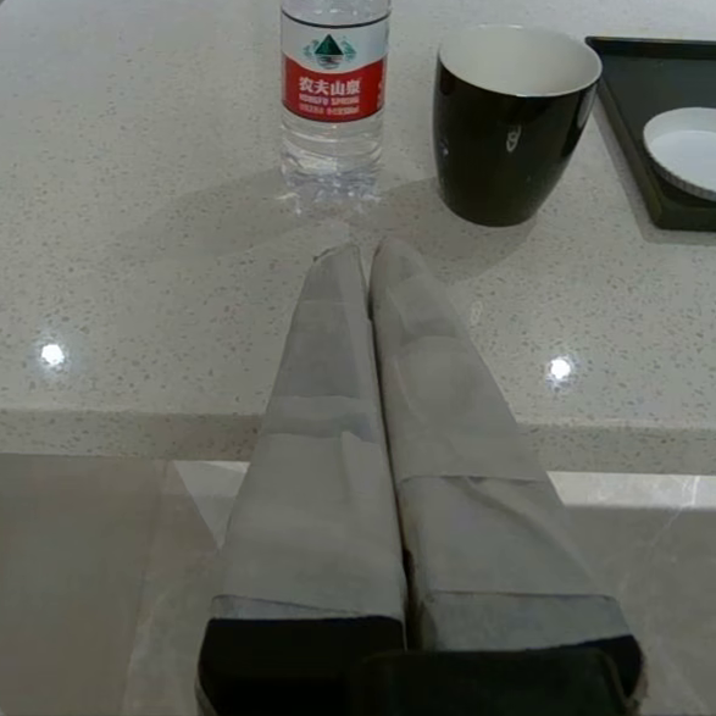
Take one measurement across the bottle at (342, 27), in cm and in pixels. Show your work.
Real size: about 5.8 cm
Edges: (282, 26), (388, 29)
Size in the image = sqrt((388 - 282)^2 + (29 - 26)^2) = 106 px
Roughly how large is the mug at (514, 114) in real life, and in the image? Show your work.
Real size: about 12.1 cm
Edges: (505, 224), (522, 26)
Size in the image = sqrt((522 - 505)^2 + (224 - 26)^2) = 199 px
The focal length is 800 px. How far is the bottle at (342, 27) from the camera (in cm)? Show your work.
Depth = focal length * real size / size in the image = 800 * 5.8 / 106 = 43.8 cm
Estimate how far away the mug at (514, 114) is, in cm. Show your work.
Depth = focal length * real size / size in the image = 800 * 12.1 / 199 = 48.6 cm
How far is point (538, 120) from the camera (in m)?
0.43
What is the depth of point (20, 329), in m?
0.42
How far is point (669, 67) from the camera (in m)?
0.64
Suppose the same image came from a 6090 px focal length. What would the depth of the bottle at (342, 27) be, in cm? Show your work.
Depth = focal length * real size / size in the image = 6090 * 5.8 / 106 = 333.2 cm
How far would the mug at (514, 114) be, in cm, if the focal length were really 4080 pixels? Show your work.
Depth = focal length * real size / size in the image = 4080 * 12.1 / 199 = 248.1 cm
